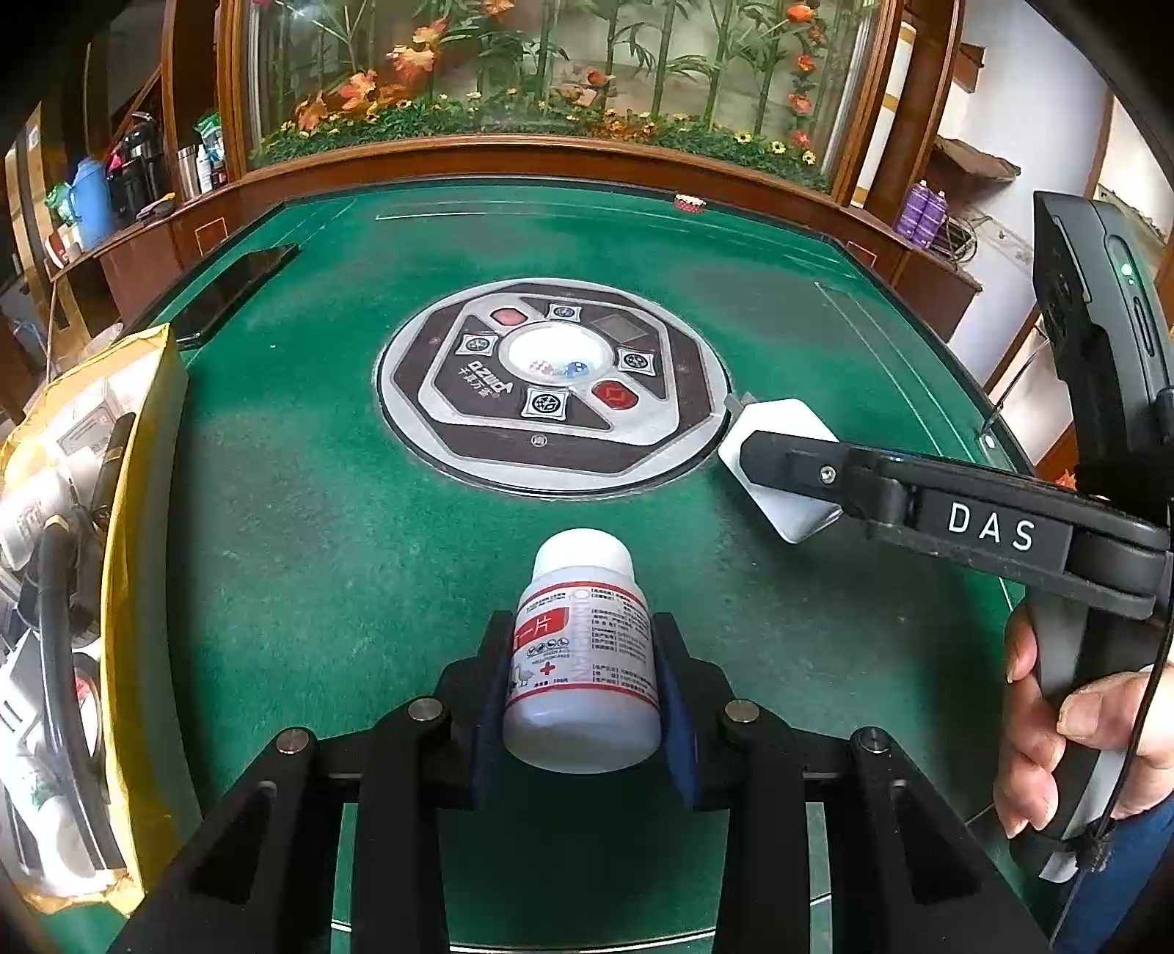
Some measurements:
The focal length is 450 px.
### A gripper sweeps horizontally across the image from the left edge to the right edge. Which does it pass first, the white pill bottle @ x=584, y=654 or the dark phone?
the dark phone

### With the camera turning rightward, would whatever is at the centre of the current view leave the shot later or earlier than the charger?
earlier

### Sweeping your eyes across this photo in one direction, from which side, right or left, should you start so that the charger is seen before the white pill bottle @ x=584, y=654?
right

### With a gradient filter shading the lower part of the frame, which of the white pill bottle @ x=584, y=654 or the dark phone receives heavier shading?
the white pill bottle

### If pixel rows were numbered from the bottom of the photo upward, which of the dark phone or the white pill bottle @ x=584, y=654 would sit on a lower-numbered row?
the white pill bottle

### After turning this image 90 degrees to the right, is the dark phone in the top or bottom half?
top

